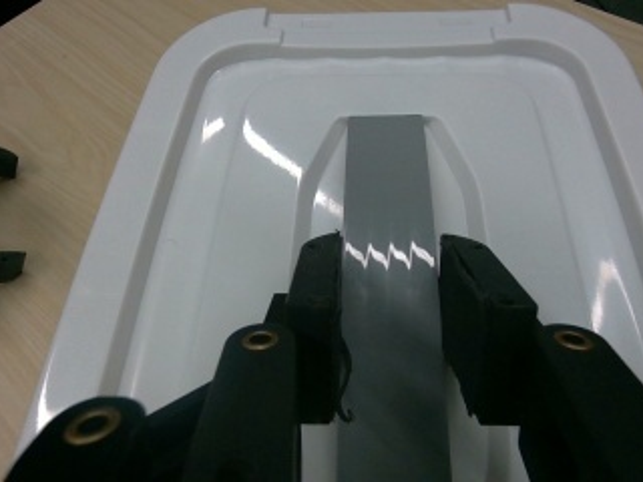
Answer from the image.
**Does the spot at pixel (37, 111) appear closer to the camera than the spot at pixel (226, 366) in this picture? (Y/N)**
N

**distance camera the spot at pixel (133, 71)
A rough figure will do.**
15 inches

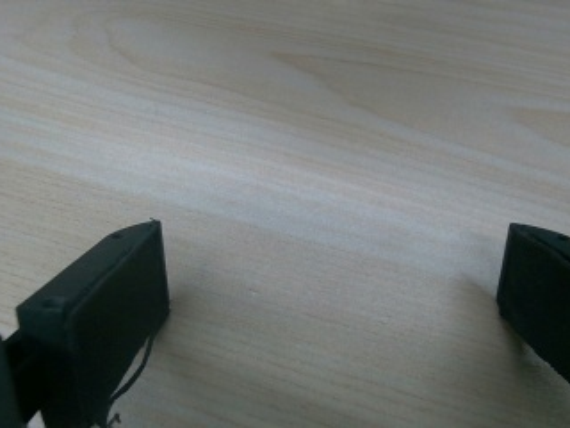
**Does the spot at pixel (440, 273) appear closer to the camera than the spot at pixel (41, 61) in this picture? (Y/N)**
Y

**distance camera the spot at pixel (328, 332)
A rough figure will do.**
4 inches

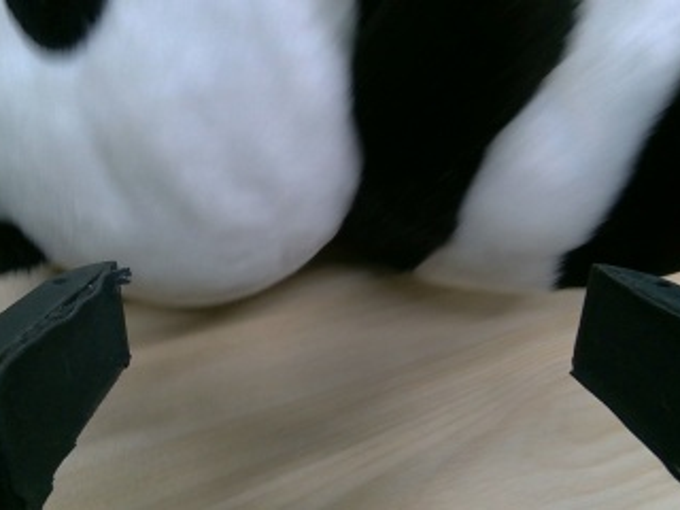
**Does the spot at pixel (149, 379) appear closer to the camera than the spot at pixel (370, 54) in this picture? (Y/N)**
N

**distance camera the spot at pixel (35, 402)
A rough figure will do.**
2 inches

